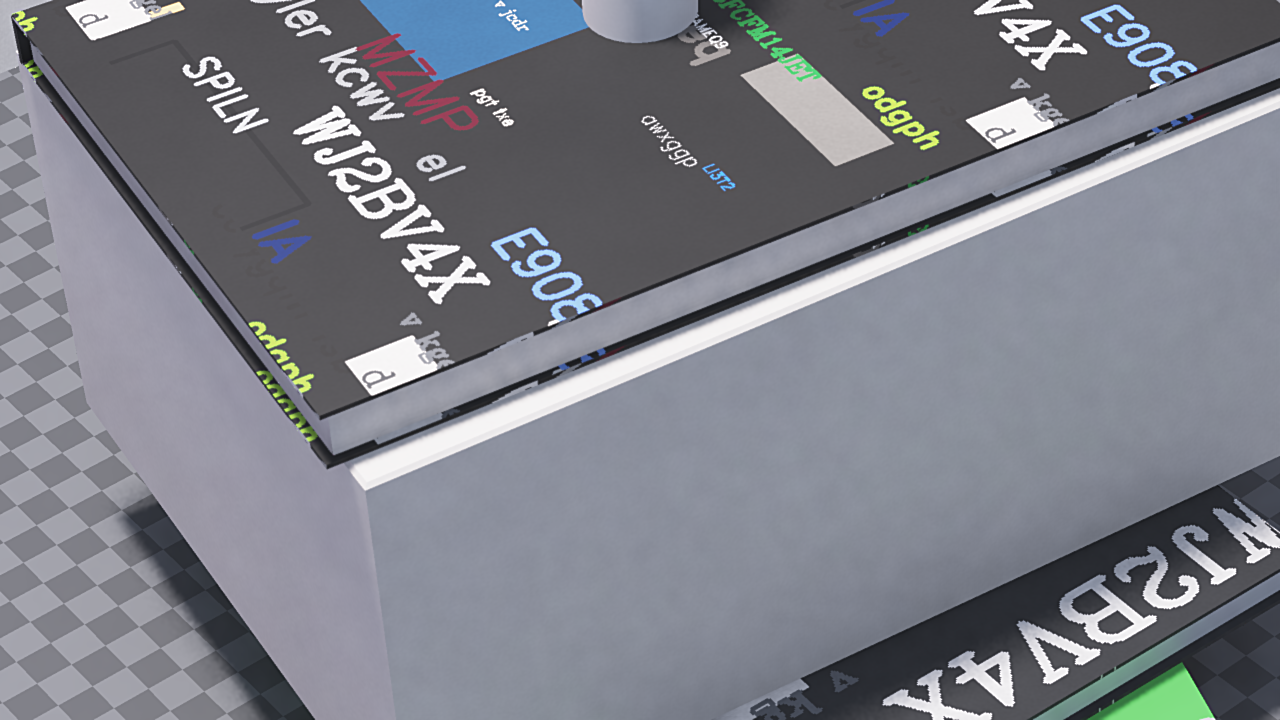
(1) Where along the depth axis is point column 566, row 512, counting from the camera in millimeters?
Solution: 582 mm
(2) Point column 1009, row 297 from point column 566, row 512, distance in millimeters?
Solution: 91 mm
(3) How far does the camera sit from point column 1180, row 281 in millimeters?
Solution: 634 mm
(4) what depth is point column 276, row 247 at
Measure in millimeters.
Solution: 583 mm
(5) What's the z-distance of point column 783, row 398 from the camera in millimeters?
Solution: 595 mm
